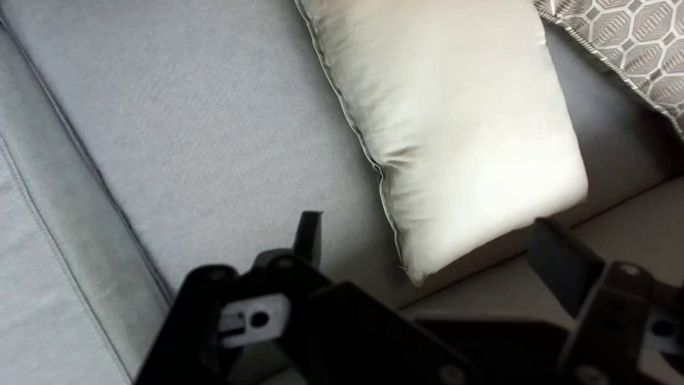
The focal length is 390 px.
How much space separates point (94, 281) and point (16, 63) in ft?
0.874

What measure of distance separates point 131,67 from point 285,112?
19.4cm

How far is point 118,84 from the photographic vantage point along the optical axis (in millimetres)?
485

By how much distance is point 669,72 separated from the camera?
50.2 centimetres

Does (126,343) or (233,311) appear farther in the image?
(126,343)

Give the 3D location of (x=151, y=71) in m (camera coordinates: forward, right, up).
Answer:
(0.490, -0.242, 0.152)

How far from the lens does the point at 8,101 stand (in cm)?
41.5

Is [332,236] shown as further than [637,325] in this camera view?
Yes

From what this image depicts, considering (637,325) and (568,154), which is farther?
(568,154)

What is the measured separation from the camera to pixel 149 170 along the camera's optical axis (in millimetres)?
501

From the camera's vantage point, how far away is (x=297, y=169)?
0.534 meters

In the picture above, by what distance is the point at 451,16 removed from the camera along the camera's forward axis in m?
0.413

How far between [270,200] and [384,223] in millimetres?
164

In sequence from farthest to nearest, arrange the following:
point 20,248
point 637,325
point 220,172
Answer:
1. point 220,172
2. point 20,248
3. point 637,325

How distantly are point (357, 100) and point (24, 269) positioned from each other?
1.283ft

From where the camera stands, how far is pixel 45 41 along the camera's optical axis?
0.469 metres

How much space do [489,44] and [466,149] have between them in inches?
4.57

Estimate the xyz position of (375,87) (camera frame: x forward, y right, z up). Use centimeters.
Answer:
(42.4, 3.3, 11.5)

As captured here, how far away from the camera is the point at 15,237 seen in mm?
402

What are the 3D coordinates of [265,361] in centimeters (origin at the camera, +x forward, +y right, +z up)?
(54.9, -11.2, -23.6)

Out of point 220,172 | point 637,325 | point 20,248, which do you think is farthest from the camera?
point 220,172

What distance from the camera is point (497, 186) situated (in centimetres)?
47.2

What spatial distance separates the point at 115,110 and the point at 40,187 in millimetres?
127
